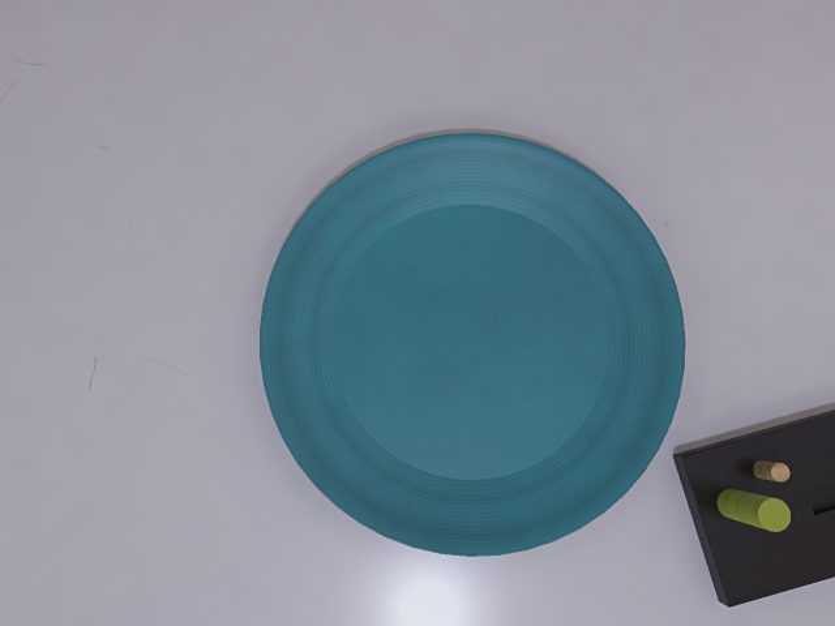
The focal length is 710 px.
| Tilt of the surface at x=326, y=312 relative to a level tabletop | 18° |
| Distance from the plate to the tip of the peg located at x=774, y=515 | 3.3 centimetres |
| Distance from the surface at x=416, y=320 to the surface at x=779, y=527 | 14.9 centimetres |
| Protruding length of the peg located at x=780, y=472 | 1.4 centimetres |
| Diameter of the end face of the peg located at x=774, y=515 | 1.1 centimetres |
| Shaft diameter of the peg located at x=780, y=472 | 0.7 centimetres |
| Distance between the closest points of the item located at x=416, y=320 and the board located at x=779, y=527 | 1.0 centimetres |
